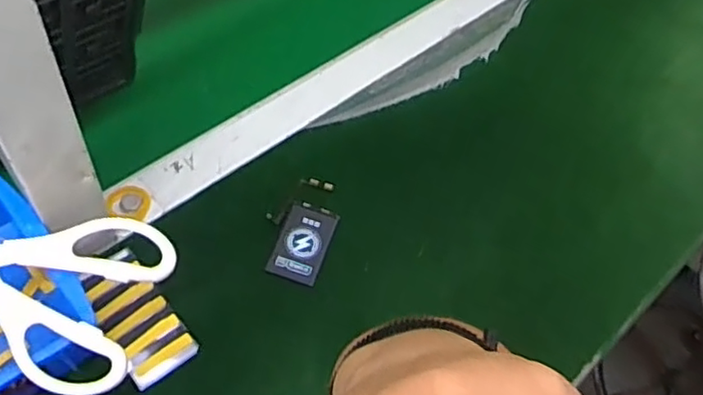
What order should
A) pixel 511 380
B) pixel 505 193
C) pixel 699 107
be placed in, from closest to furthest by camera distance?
pixel 511 380
pixel 505 193
pixel 699 107

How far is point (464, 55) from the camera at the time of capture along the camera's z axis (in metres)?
0.607

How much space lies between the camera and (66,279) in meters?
0.378

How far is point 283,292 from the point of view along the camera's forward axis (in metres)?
0.459

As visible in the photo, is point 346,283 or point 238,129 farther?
point 238,129

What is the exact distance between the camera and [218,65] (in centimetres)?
56.5

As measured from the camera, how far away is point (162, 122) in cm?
52.5

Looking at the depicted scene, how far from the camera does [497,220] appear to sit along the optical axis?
512mm

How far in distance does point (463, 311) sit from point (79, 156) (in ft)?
0.907

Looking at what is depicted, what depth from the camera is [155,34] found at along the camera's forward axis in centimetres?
56.5

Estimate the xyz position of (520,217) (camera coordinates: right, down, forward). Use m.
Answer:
(0.137, 0.016, 0.513)

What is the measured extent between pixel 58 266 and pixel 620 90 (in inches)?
19.47

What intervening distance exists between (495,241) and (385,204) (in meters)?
0.092

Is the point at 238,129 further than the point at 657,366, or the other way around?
the point at 657,366

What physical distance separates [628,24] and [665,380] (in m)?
0.761

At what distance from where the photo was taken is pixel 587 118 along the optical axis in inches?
22.18

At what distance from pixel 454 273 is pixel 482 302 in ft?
0.103

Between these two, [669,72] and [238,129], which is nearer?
[238,129]

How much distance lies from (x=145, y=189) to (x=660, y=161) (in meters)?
0.429

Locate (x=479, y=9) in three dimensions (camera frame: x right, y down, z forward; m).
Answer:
(0.131, -0.192, 0.646)

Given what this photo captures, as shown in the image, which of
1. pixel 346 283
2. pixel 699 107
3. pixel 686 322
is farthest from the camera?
pixel 686 322

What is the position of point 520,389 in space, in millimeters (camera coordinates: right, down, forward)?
(36, 40, 133)

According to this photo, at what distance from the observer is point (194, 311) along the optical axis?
1.452ft
